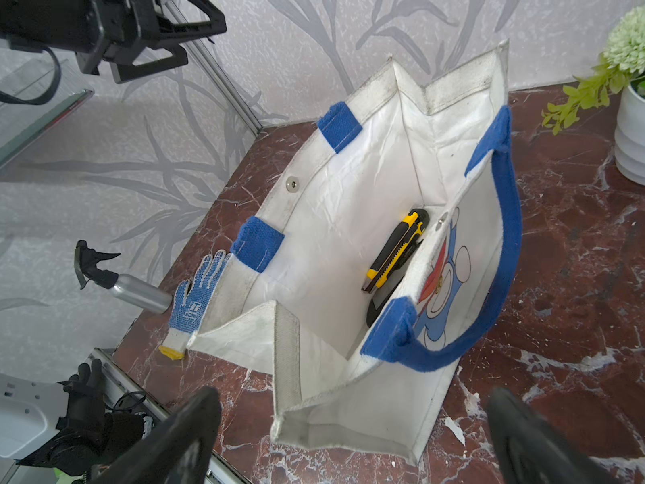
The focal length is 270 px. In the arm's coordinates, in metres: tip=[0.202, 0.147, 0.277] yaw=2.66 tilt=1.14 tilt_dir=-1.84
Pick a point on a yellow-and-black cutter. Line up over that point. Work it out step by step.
Yellow-and-black cutter: at (399, 247)
Spot straight below the gripper: (454, 438)
Error right in the image ≈ -0.030 m
Error up in the image ≈ 0.222 m
Image right, in the arm's axes = (cos(yaw), sin(yaw)) = (cos(2.66), sin(2.66)) = (-0.886, 0.463)
Image up, in the arm's axes = (-sin(yaw), cos(yaw)) = (-0.463, -0.886)
Move = error right · image right + error up · image up = -0.030 · (-0.886, 0.463) + 0.222 · (-0.463, -0.886) = (-0.076, -0.211) m
Target = tip + move = (0.202, 0.147) + (-0.076, -0.211) = (0.126, -0.064) m
Distance to move = √((-0.076)² + (-0.211)²) = 0.224 m
Already lined up (within 0.02 m)? 0.224 ≥ 0.02, so no
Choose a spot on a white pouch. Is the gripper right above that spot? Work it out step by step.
White pouch: at (437, 132)
Spot straight below the gripper: (454, 438)
Error right in the image ≈ 0.055 m (measured parallel to the ground, though from here the point appears left of the landing spot)
Error up in the image ≈ 0.230 m
Image right, in the arm's axes = (cos(yaw), sin(yaw)) = (cos(2.66), sin(2.66)) = (-0.886, 0.463)
Image up, in the arm's axes = (-sin(yaw), cos(yaw)) = (-0.463, -0.886)
Move = error right · image right + error up · image up = 0.055 · (-0.886, 0.463) + 0.230 · (-0.463, -0.886) = (-0.155, -0.178) m
Target = tip + move = (0.202, 0.147) + (-0.155, -0.178) = (0.047, -0.031) m
Distance to move = √((-0.155)² + (-0.178)²) = 0.236 m
Lined up (within 0.02 m)? 0.236 ≥ 0.02, so no
